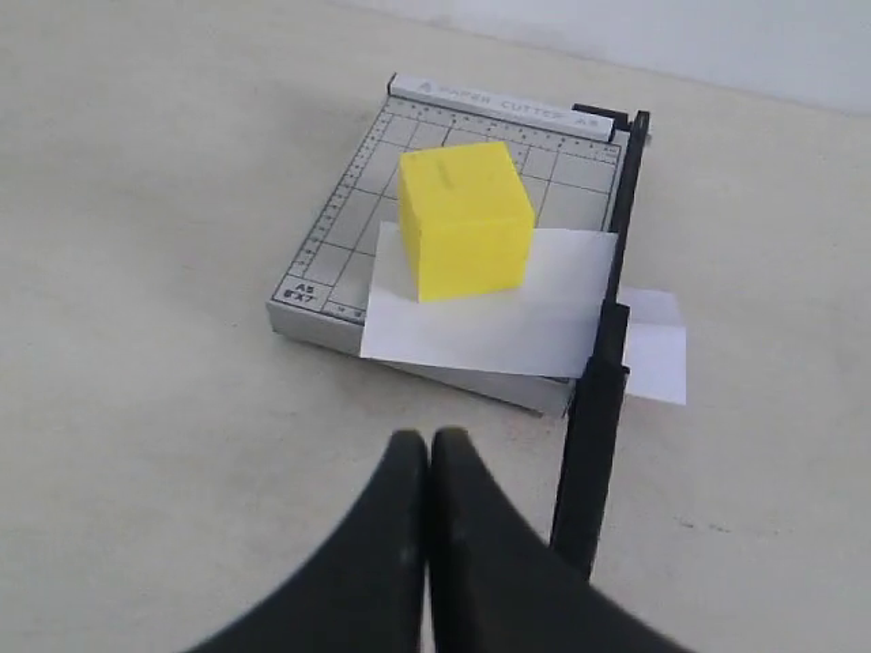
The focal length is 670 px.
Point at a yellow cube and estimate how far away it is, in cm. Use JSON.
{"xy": [467, 216], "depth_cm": 33.9}
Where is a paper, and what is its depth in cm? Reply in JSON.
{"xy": [534, 329], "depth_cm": 37.2}
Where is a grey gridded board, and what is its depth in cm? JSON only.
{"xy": [569, 173], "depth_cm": 45.1}
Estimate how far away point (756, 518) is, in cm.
34.8
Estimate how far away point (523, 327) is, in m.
0.373
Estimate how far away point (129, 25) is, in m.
0.619
